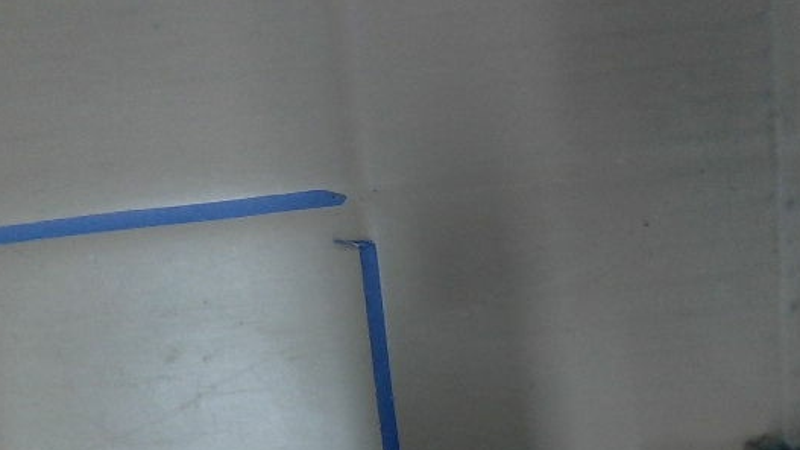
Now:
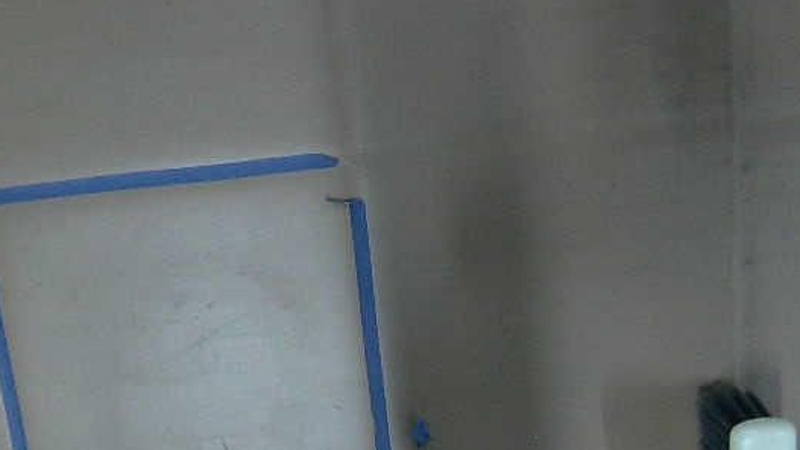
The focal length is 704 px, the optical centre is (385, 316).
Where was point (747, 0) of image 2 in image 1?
[790, 23]
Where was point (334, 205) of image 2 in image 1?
[342, 248]
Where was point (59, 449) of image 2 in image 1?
out of view
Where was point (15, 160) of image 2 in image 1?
out of view
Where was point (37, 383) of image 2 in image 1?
[15, 447]
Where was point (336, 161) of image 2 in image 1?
[343, 199]
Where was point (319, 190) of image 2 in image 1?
[325, 231]
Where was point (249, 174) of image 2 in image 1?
[249, 215]
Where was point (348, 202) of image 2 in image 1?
[357, 244]
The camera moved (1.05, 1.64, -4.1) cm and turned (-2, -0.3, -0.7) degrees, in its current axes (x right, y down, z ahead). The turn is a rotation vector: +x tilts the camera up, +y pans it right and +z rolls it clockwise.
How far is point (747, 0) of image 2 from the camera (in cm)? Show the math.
In image 1: (790, 23)
Lens distortion: small
With the camera's turn undone = (790, 23) rotated by (2, 0.3, 0.7) degrees = (805, -2)
Shift in x = 805 - 747 = 58 px
Pixels from centre = 805 - 385 = 420 px
Depth = (focal length * move right - pixels from centre * move ahead) / shift = (704 * 1.05 - 420 * (-4.1)) / 58 = (739.2 - (-1722)) / 58 = 2461.2 / 58 = 42.4 cm
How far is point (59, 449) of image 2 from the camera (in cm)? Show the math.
In image 1: out of view, so can't triangulate
Depth by eye: about 47.1 cm
